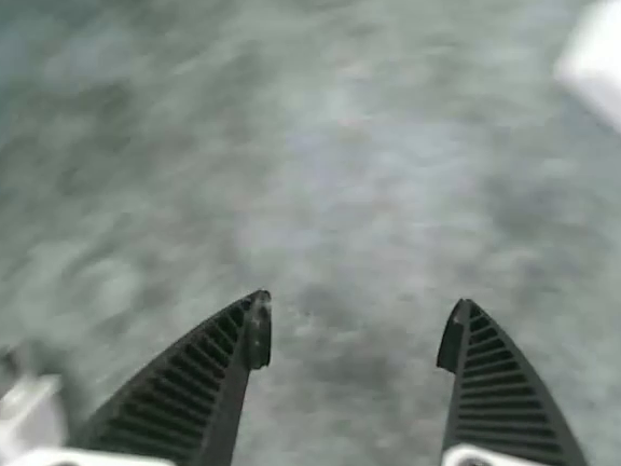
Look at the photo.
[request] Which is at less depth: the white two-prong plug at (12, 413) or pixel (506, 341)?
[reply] pixel (506, 341)
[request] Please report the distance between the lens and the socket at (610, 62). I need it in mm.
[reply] ~139 millimetres
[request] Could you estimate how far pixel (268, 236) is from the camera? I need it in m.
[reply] ~0.155 metres
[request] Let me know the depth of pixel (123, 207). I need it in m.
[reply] ~0.149 metres
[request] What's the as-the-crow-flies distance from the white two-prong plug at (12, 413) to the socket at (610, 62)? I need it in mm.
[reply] ~205 millimetres
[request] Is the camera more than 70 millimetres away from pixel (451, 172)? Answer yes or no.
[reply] yes
